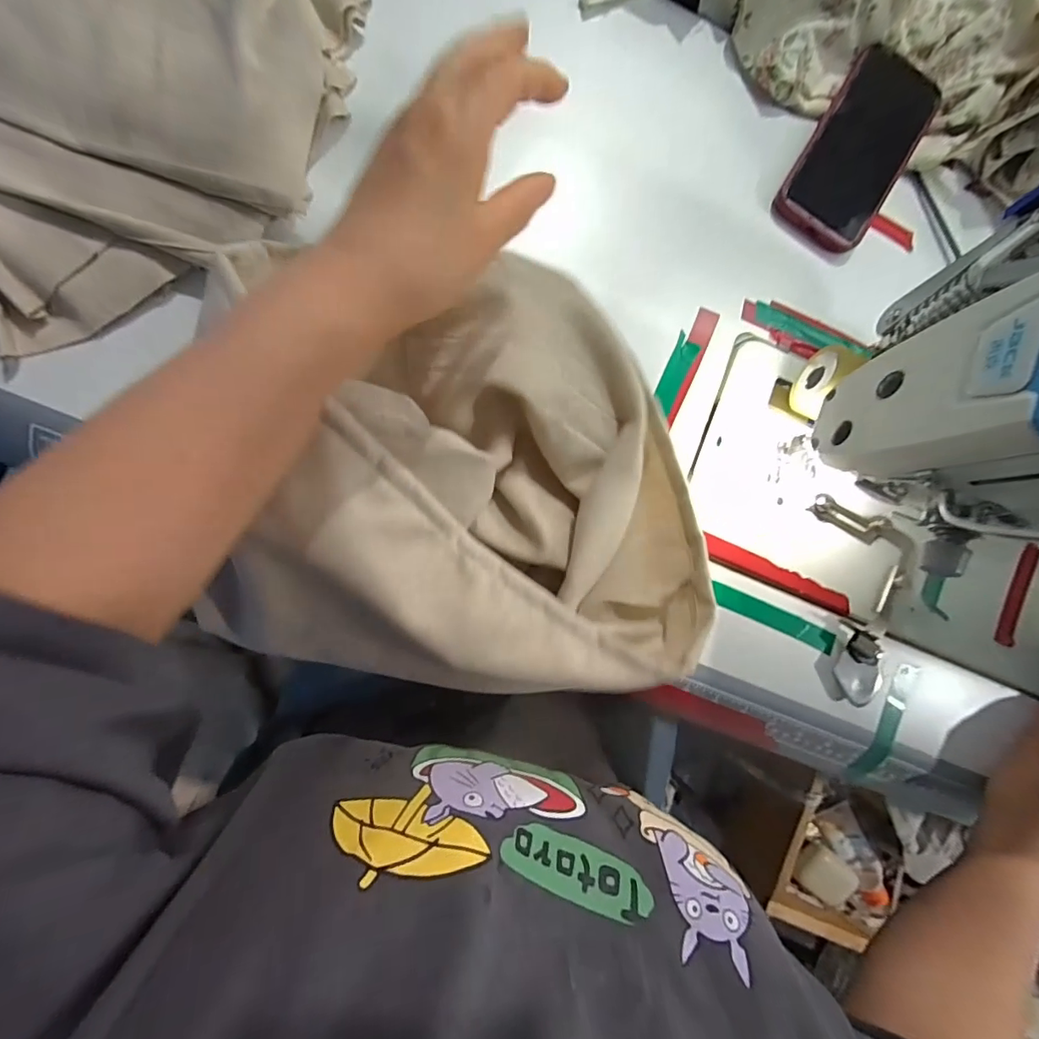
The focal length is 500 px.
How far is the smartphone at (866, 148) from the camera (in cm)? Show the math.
Edges: (909, 62), (806, 238)
Real size across the view ≈ 16.7 cm
Size in pixels = √((909 − 806)² + (238 − 62)²) = 204 px
Distance from the camera = focal length × real size / size in pixels = 500 × 16.7 / 204 = 40.9 cm
